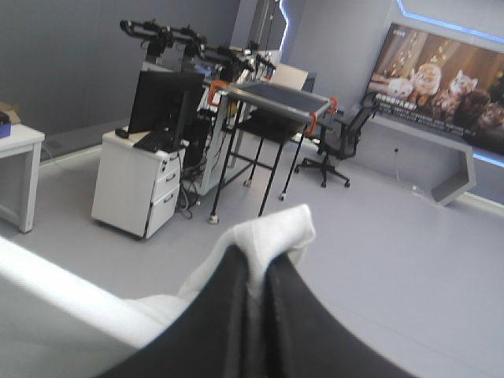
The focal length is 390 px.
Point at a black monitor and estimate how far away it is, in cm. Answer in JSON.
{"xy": [168, 96], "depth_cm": 252.5}
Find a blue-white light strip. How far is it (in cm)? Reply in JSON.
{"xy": [468, 31], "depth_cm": 479.0}
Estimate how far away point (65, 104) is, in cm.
329.6
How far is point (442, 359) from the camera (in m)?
2.366
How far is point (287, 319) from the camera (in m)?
0.078
